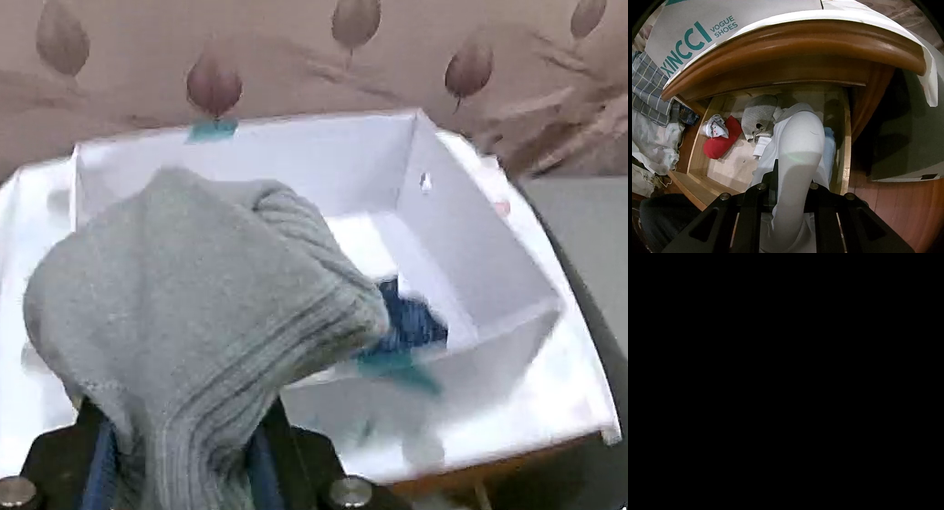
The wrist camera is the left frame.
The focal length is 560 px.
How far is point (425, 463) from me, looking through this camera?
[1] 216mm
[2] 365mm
2
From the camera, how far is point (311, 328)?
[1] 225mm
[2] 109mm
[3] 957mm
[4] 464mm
2
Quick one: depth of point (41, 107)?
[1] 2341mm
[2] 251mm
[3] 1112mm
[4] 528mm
4
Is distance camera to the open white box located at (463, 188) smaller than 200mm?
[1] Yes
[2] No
2
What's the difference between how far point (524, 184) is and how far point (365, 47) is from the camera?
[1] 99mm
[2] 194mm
1
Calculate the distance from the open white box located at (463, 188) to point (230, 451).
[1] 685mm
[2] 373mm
2
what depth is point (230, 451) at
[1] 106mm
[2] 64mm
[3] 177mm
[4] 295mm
1
